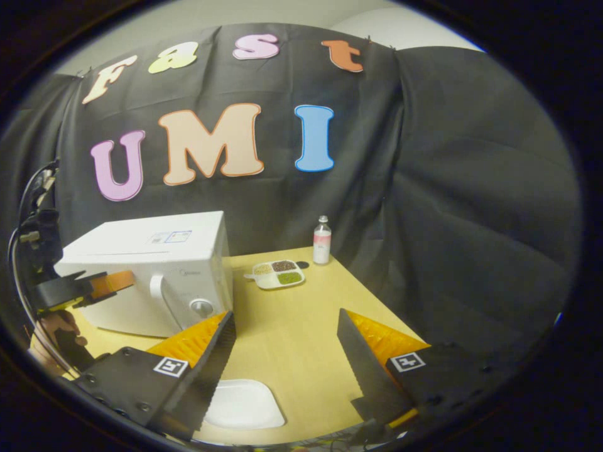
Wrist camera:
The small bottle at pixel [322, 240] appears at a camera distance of 27.1 inches.
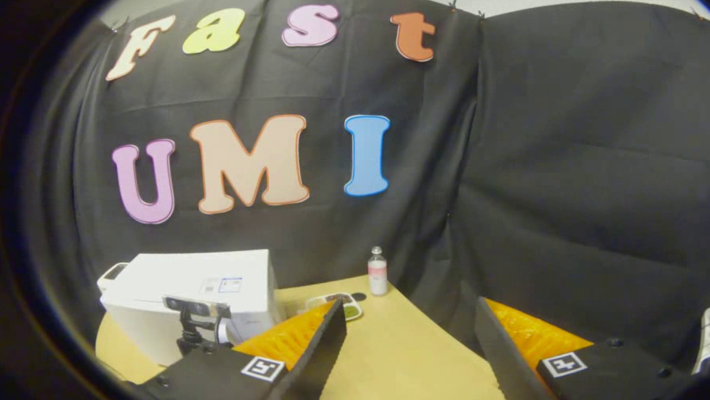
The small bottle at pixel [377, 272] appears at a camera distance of 30.4 inches.
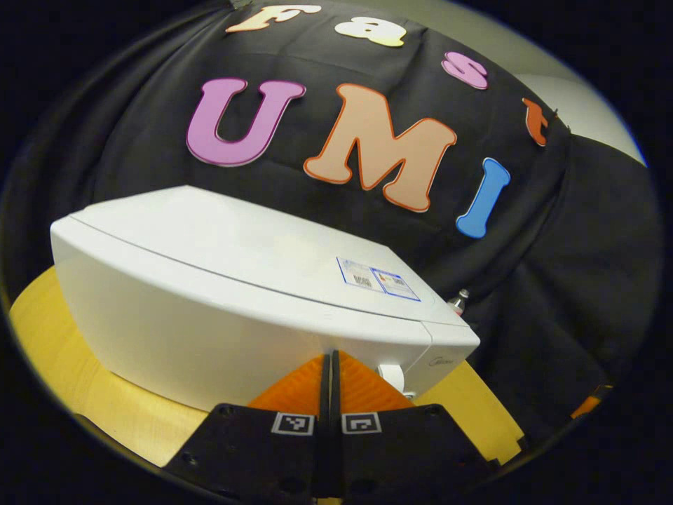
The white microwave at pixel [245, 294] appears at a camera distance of 4.6 inches.
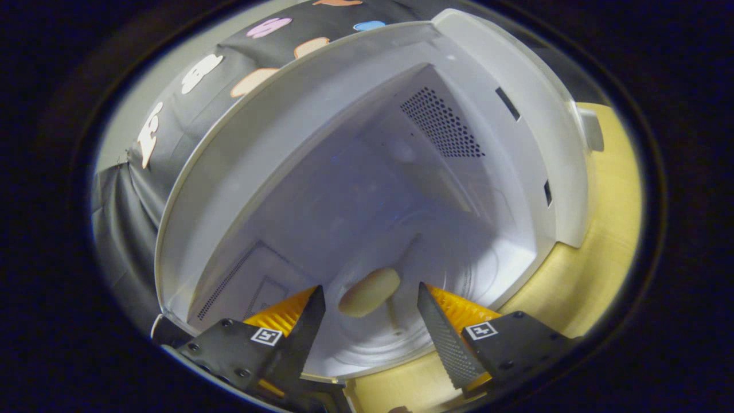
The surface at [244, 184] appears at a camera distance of 2.2 inches.
